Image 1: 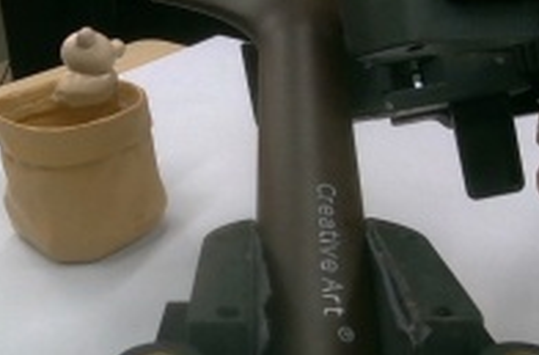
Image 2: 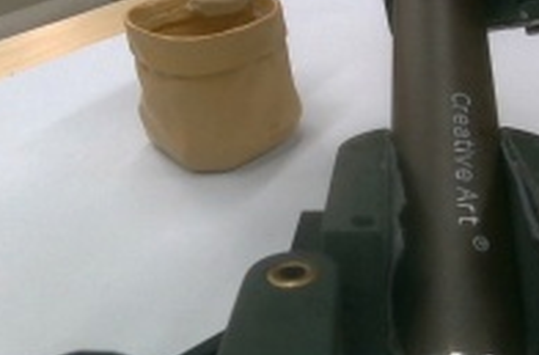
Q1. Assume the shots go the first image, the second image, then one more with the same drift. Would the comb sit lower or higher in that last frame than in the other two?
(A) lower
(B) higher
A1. B

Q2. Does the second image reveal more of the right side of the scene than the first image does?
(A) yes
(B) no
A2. B

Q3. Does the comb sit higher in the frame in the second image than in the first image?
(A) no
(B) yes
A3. B

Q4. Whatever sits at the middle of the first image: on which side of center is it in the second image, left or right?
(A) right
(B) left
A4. A

